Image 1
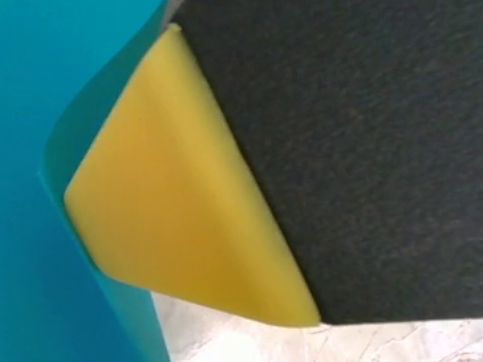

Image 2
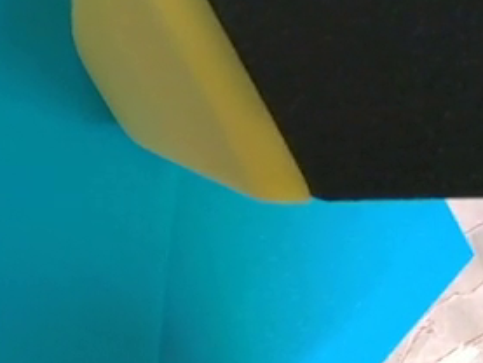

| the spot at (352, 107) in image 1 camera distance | 4.6 cm |
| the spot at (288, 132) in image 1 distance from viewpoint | 5.0 cm |
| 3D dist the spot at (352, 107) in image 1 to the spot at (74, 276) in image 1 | 7.2 cm |
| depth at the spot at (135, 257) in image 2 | 9.5 cm |
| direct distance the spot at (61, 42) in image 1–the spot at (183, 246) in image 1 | 6.1 cm |
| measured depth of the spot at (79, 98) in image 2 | 9.0 cm |
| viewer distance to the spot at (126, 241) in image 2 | 9.5 cm |
